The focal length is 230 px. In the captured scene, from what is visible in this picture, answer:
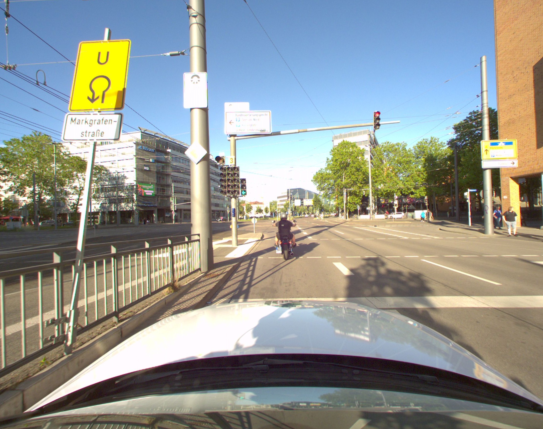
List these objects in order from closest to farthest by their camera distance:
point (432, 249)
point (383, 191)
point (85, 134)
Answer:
point (85, 134)
point (432, 249)
point (383, 191)

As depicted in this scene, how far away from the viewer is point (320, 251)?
30.4 ft

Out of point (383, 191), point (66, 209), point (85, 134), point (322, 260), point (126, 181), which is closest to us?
point (85, 134)

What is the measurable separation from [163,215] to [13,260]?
219 ft

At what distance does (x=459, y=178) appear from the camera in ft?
97.3

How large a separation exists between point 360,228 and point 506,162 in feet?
36.7

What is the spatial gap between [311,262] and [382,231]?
13874 millimetres

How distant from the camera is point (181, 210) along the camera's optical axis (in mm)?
76366

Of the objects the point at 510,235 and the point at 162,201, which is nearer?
the point at 510,235

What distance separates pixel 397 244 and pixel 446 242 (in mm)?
2703

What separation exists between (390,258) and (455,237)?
31.4ft

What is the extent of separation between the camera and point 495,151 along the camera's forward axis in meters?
14.5

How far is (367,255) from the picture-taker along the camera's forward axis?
8.29 m

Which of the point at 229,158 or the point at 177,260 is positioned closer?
the point at 177,260

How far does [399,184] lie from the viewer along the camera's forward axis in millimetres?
54487

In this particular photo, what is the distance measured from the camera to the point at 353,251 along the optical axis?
925cm

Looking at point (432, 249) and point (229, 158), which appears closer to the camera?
point (432, 249)

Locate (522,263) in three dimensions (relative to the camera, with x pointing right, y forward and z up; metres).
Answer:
(7.35, 6.57, -1.42)

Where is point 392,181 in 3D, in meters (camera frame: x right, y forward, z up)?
(28.90, 54.58, 7.74)

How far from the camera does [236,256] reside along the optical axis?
858cm

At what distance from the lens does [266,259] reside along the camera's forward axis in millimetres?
7873

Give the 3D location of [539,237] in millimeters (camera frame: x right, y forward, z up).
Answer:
(14456, 12079, -1225)

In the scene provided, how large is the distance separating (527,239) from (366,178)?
2011 inches
